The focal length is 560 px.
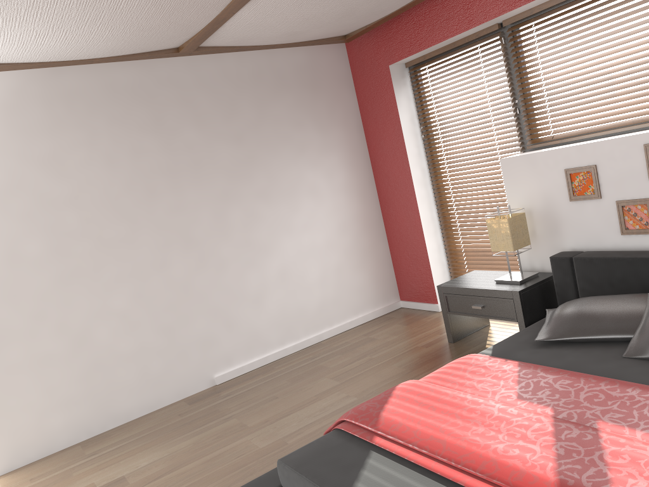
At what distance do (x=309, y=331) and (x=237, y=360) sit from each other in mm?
673

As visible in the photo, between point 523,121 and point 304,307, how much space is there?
222 cm

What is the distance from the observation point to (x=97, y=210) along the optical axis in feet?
12.6

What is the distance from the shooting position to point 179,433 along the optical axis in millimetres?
3513

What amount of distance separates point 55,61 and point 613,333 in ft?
11.1

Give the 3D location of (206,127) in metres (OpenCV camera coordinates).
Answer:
(-0.89, -0.88, 4.26)

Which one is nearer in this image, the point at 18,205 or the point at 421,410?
the point at 421,410

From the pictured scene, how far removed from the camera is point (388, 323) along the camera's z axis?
4.83 m

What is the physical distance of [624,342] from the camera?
2.59 m

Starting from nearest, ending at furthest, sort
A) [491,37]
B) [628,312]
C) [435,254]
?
[628,312]
[491,37]
[435,254]

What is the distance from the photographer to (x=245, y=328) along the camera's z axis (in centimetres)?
440

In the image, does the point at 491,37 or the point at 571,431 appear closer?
the point at 571,431

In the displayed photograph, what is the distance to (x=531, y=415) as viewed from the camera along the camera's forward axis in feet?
6.68

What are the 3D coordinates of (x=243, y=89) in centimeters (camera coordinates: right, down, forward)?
(-64, -121, 442)

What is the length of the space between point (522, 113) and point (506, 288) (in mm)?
1253

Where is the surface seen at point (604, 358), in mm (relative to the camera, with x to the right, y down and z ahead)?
(1231, 506, 2473)

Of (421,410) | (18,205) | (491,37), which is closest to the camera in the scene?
(421,410)

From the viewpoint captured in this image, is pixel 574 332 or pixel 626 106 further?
pixel 626 106

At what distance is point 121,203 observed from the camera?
3911mm

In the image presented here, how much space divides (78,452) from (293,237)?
2185 mm

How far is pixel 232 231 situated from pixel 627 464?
3.24 m

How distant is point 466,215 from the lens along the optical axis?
456 cm

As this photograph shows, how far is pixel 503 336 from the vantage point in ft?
12.8
